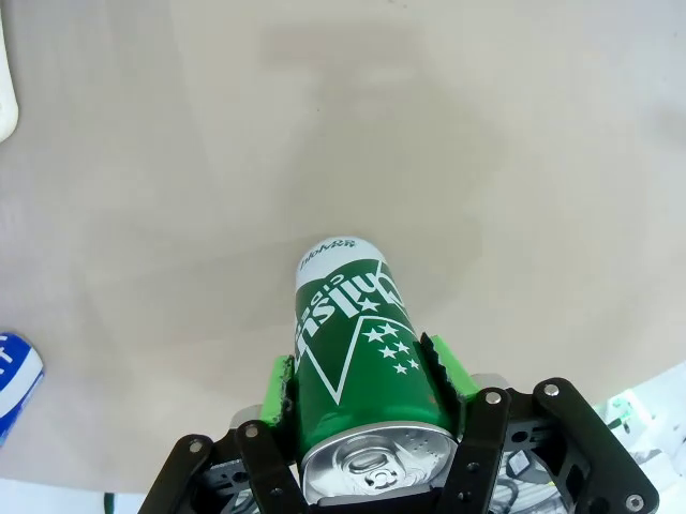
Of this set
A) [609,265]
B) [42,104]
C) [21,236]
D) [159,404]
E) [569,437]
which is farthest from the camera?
[159,404]

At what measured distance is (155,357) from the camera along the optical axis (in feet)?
0.83

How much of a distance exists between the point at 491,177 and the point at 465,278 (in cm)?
6.7

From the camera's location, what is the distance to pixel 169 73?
0.17m

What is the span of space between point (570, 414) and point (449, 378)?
0.04m

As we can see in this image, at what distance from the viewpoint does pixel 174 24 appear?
162 mm

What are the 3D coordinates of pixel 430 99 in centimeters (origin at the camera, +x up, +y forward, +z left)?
(8.7, 19.0, -4.6)

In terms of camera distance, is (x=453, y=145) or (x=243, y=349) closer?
(x=453, y=145)

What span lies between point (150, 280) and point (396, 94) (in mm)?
183

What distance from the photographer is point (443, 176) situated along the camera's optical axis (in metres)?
0.21

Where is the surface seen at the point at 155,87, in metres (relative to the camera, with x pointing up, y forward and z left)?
(0.094, 0.176, 0.101)

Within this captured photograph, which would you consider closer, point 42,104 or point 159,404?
point 42,104

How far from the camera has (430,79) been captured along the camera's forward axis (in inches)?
7.30

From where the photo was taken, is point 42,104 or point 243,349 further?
point 243,349

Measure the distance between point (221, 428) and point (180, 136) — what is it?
0.746ft

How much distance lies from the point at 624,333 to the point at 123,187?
399 millimetres

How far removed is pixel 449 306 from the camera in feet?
0.81

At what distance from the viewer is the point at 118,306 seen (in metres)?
0.23

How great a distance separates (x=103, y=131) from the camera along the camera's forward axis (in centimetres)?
18.3

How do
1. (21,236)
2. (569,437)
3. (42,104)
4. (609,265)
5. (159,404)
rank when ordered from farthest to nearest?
(159,404) → (609,265) → (21,236) → (42,104) → (569,437)

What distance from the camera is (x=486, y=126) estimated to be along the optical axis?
19.8cm

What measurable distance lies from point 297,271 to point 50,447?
0.37 metres

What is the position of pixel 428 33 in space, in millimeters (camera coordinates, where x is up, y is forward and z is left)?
(119, 174, -44)
